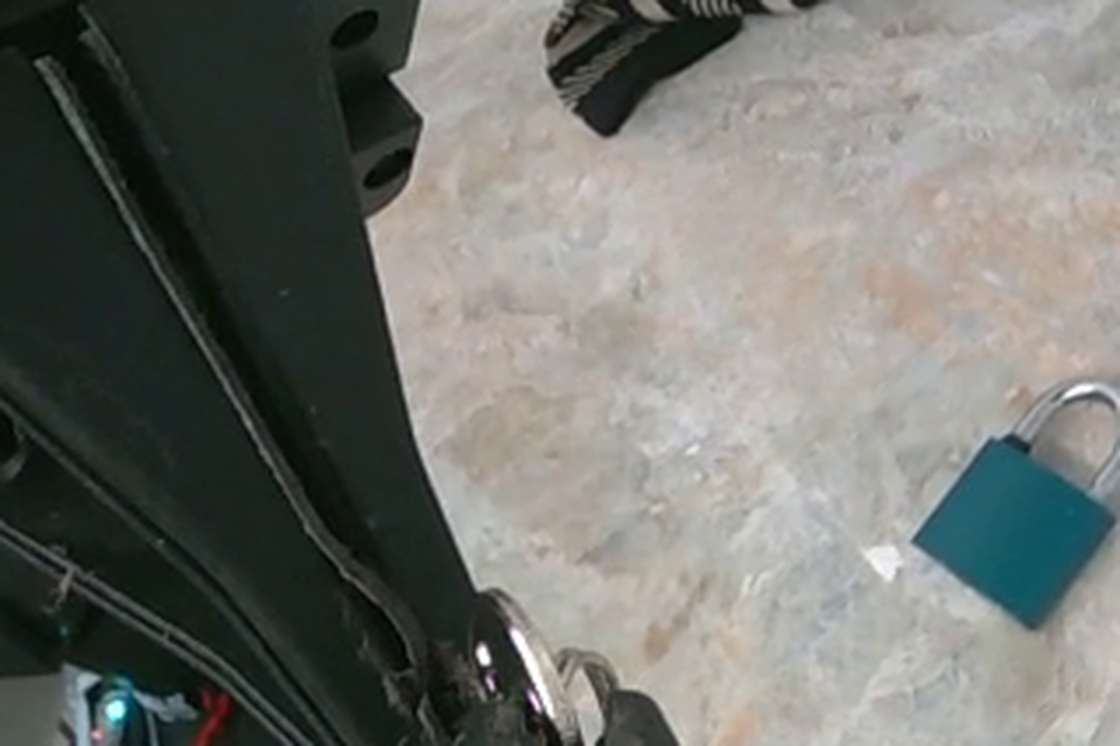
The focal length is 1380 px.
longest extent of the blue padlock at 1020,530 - 6.3 cm
